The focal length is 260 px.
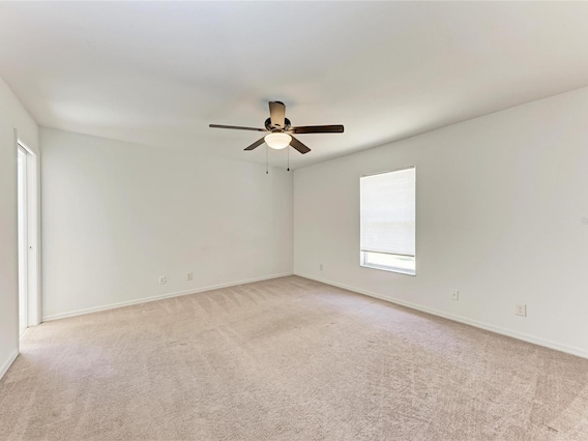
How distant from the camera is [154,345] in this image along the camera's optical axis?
256 cm

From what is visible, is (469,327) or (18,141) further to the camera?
(469,327)

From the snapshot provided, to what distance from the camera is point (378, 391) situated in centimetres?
189

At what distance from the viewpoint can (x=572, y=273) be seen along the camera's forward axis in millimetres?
2466

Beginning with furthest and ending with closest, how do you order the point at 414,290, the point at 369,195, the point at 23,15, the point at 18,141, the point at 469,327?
the point at 369,195, the point at 414,290, the point at 469,327, the point at 18,141, the point at 23,15

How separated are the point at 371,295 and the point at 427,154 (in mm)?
2290

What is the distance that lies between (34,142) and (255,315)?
11.1ft

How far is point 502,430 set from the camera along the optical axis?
1559 mm

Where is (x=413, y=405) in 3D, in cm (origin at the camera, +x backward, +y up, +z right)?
(-176, -125, 80)

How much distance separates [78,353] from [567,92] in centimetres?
524

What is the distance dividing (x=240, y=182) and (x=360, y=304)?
3068 mm

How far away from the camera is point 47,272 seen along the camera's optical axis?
10.5ft

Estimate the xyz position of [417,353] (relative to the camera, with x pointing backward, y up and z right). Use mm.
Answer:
(-2438, -1249, 1156)

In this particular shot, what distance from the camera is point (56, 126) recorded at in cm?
316

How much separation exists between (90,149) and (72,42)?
2.31m

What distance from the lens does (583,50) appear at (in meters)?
1.87

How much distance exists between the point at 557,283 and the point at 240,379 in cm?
308

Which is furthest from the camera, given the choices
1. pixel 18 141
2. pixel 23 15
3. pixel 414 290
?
pixel 414 290

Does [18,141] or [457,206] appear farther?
[457,206]

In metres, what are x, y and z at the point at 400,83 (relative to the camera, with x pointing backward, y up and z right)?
(-2.23, 1.18, 0.91)

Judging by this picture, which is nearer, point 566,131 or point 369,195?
point 566,131

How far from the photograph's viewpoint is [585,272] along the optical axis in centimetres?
241

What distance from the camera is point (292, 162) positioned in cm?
501
